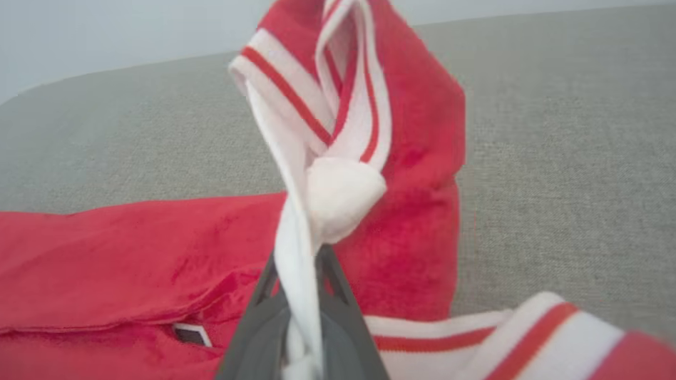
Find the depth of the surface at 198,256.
18.5cm
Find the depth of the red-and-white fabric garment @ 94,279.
18.5cm
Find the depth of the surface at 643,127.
20.5cm
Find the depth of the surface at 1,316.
17.4cm
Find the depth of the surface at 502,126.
22.2cm
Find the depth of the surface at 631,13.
31.3cm
